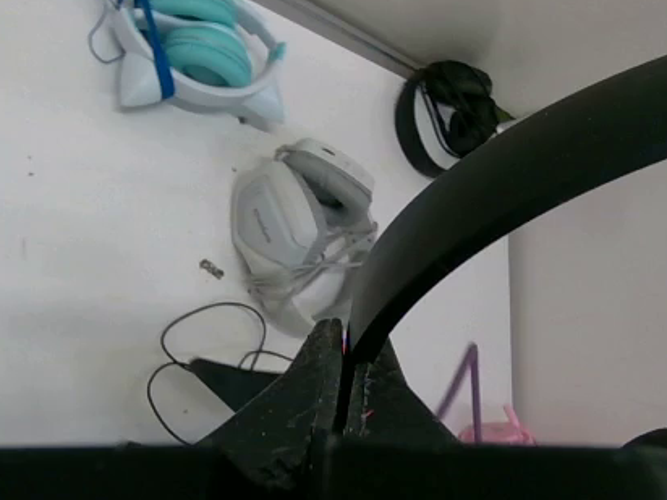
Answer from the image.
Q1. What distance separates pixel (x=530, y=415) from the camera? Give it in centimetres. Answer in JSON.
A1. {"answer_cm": 96.8}

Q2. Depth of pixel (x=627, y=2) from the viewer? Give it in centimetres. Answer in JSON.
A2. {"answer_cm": 74.6}

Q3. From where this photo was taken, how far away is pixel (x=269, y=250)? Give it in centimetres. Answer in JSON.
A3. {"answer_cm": 62.3}

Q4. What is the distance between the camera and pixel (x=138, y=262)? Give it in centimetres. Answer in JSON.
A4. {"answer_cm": 59.5}

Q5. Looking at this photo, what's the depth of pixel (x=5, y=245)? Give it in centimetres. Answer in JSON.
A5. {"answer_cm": 52.1}

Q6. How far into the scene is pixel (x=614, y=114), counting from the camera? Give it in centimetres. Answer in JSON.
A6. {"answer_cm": 9.2}

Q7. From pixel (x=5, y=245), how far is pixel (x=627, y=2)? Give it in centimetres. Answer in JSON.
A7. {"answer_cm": 71.7}

